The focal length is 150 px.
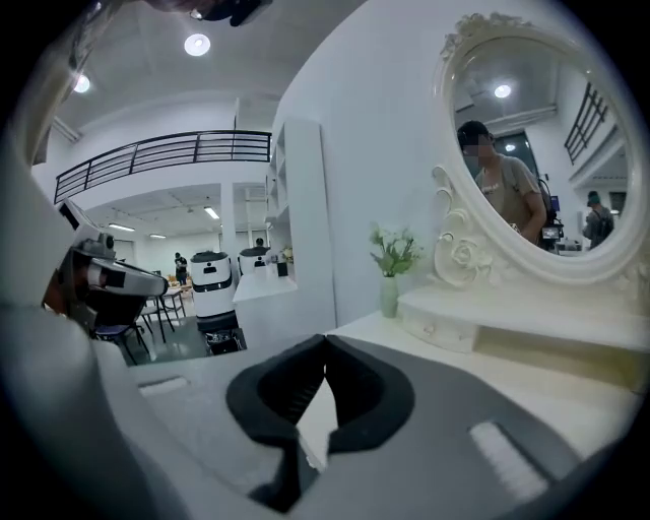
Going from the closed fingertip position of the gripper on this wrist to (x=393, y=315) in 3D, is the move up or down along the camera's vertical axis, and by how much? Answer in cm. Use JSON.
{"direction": "down", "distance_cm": 12.5}

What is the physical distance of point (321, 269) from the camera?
0.983 meters

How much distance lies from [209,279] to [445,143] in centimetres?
254.8

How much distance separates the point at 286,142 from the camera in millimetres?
853

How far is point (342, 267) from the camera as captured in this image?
35.84 inches

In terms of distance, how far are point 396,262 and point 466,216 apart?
21.7 centimetres

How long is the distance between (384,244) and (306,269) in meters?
0.589

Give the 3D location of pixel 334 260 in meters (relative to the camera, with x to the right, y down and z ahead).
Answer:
(0.059, 0.017, 0.988)

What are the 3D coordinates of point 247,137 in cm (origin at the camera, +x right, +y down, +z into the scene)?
(-176.5, -271.9, 272.6)

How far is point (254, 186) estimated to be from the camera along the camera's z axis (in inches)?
116.66

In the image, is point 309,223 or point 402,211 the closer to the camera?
point 402,211

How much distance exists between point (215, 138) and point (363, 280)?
13.589 ft

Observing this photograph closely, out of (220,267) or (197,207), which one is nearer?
(220,267)

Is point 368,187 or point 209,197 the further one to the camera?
point 209,197

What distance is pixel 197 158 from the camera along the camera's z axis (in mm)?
2324

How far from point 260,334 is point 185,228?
15.066 ft

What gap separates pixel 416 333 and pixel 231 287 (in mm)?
2425

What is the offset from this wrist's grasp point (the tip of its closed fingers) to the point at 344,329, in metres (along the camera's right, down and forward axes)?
(0.063, 0.155, 0.314)

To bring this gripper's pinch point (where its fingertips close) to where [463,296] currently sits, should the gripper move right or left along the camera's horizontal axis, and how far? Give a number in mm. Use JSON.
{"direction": "right", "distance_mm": 341}

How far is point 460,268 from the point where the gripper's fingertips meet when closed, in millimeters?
401

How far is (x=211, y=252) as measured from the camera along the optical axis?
1993 mm

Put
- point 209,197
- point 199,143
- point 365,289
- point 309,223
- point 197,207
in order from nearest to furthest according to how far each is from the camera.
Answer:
point 365,289
point 309,223
point 199,143
point 209,197
point 197,207

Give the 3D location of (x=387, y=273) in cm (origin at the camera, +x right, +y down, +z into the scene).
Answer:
(18.4, 4.7, 43.7)

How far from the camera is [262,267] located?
2.146 m

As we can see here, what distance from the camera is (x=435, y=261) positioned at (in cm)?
37.6

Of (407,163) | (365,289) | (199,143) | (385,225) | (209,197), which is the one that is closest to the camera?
(407,163)

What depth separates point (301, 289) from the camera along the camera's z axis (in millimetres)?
922
